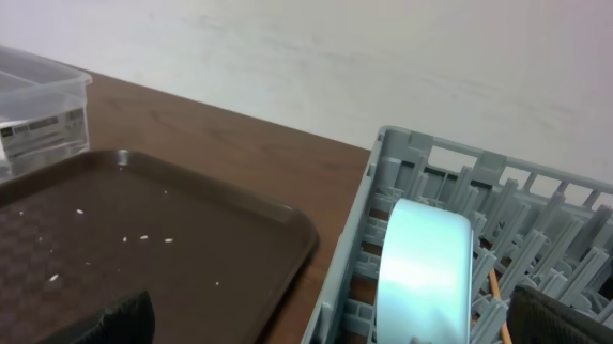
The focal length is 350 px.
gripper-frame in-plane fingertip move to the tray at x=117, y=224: left: 21 cm, then down: 10 cm
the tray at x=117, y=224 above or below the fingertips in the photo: above
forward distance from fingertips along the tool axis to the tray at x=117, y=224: 22 cm
